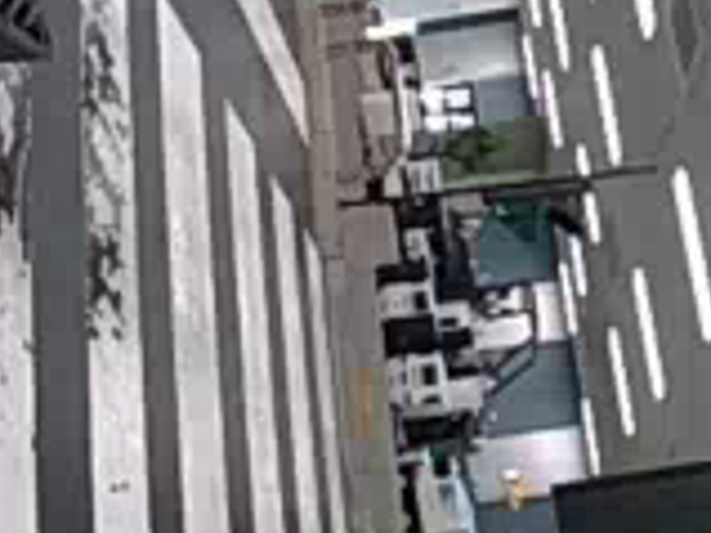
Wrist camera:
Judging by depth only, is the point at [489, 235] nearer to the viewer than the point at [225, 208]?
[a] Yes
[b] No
b

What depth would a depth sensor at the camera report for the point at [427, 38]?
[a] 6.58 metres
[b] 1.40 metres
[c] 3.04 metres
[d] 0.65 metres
a

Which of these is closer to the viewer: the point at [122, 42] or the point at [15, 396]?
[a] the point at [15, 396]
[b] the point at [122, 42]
a

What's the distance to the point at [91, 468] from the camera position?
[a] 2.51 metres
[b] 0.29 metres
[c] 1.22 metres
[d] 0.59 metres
a

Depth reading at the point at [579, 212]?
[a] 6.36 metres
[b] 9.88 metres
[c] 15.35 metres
a

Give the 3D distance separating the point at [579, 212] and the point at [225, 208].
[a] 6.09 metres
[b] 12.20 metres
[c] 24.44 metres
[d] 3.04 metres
d

